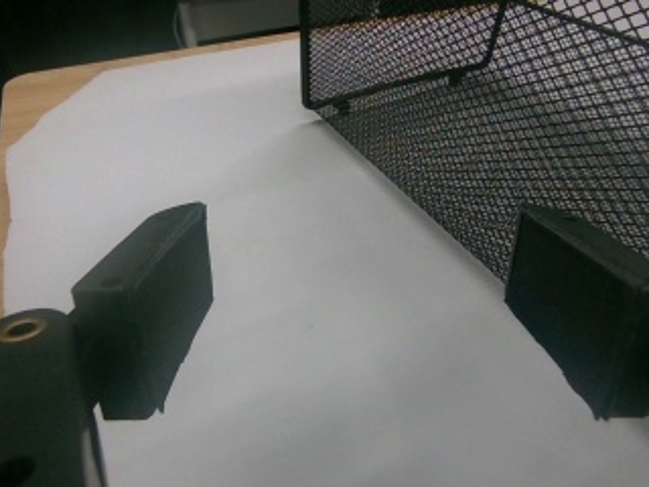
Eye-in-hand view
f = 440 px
> what is distance of the basket wall near [572, 130] to the camera
Tell me briefly.
31.2 centimeters.
> Report the depth value at the spot at pixel [21, 199]. Tell me briefly.
The camera is 24.9 centimeters from the spot at pixel [21, 199].
> How much distance lies between the basket wall near [572, 130] and the spot at pixel [558, 400], point to point? Tell me briefly.
22.5 centimeters or so.
> Which is farther away in this picture, the spot at pixel [558, 400] or the spot at pixel [536, 226]? Tell me briefly.
The spot at pixel [558, 400], I'd say.
> the depth at the spot at pixel [3, 212]? Tell me briefly.
The depth is 24.8 centimeters.
